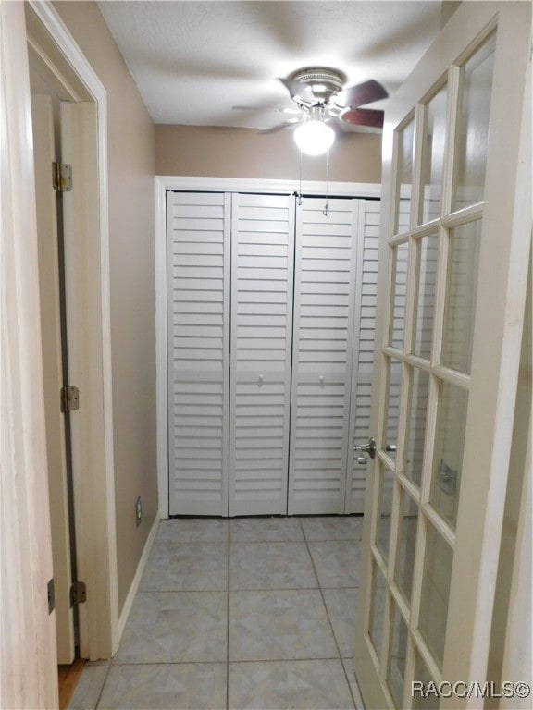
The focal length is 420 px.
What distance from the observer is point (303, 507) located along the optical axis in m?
2.81

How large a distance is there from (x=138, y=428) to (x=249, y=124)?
1.81 m

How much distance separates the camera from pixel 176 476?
8.90ft

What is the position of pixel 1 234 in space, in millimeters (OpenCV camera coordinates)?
(-399, -182, 629)

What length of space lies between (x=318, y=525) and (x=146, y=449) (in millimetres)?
1231

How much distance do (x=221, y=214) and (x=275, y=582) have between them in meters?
2.07

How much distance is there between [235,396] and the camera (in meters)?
2.64

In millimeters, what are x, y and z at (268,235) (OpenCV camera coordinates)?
(14, -729, 2541)

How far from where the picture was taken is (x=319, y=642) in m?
1.78

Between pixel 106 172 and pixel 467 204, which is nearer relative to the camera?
pixel 467 204

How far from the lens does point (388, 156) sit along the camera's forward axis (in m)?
1.38

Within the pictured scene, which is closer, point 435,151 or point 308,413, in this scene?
point 435,151

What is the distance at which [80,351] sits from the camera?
152 cm

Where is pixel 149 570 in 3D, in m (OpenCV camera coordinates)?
(-0.62, 1.14, 2.21)

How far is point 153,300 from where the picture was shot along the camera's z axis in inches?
96.0

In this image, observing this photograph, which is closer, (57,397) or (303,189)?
(57,397)

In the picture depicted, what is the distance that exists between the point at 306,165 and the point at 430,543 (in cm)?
220

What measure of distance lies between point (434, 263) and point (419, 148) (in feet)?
1.07

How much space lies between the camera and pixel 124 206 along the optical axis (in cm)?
180

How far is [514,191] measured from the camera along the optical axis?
2.31 ft

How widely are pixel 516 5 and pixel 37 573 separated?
1.29 m

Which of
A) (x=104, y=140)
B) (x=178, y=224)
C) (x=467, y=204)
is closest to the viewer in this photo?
(x=467, y=204)

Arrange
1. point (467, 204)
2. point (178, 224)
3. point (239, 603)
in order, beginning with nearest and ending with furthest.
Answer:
point (467, 204)
point (239, 603)
point (178, 224)
